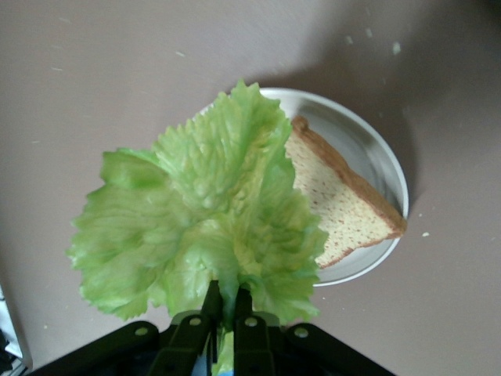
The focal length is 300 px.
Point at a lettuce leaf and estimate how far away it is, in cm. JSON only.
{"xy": [193, 211], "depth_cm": 14.9}
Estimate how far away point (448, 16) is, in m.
0.17
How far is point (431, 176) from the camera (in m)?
0.23
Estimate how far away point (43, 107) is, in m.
0.32
